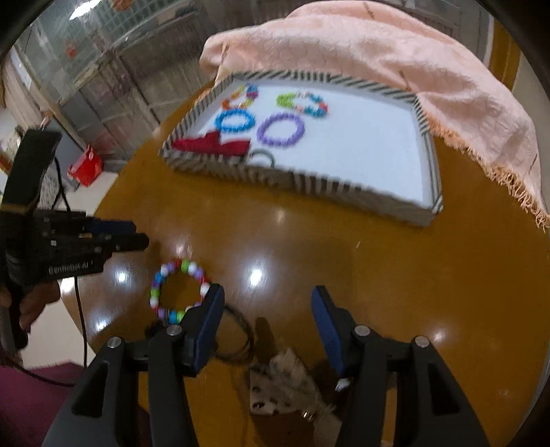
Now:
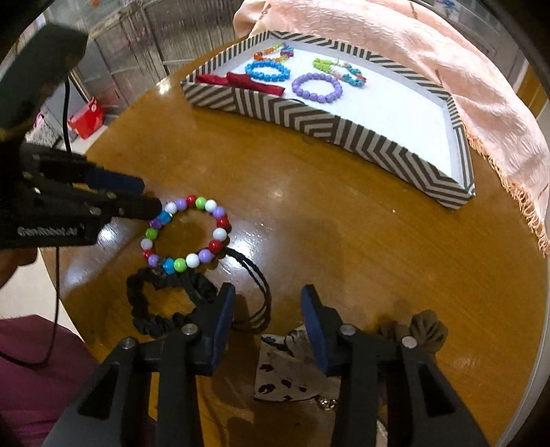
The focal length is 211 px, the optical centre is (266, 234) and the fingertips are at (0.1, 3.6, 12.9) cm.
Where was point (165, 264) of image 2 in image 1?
[170, 315]
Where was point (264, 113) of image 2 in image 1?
[231, 174]
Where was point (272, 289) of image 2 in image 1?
[254, 329]
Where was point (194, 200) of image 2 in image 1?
[180, 263]
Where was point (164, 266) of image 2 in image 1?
[170, 317]
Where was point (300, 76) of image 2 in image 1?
[264, 121]
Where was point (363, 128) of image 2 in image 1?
[315, 179]
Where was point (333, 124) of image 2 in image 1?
[289, 178]
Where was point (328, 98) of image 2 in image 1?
[291, 140]
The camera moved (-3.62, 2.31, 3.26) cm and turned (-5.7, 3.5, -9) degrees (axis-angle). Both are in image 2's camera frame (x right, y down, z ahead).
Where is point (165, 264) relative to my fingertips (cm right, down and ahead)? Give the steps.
Match in image 1: (170, 315)
Lens distortion: too large to triangulate
Depth by eye ≈ 13.3 cm
Right of the camera ≈ -7.0 cm
Down from the camera ≈ 2.0 cm
From the fingertips = (right, down, depth) - fingertips = (-7.0, 2.0, 13.3) - (0.1, 3.6, 12.9) = (-7.1, -1.6, 0.4) cm
Is that point where the fingertips would close? no
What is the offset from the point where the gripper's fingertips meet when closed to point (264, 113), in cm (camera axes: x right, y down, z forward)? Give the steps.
Match in image 1: (231, 174)
Lens distortion: large, but it mostly cancels out here
Without the rotation = (231, 174) rotated by (5.7, -3.5, 9) degrees = (228, 144)
Parallax in x = 228 - 264 = -36 px
Pixels from centre = 228 - 266 = -38 px
Depth = (focal length × move right - pixels from centre × move ahead) / parallax = (211 × (-3.62) - (-38) × 3.26) / (-36) = (-763.82 - (-123.88)) / (-36) = -639.94 / (-36) = 17.8 cm
Right of the camera ≈ -0.2 cm
Down from the camera ≈ -11.6 cm
From the fingertips = (right, down, depth) - fingertips = (-0.2, -11.6, 17.8) - (0.1, 3.6, 12.9) = (-0.3, -15.2, 4.9) cm
Is that point where the fingertips would close? no
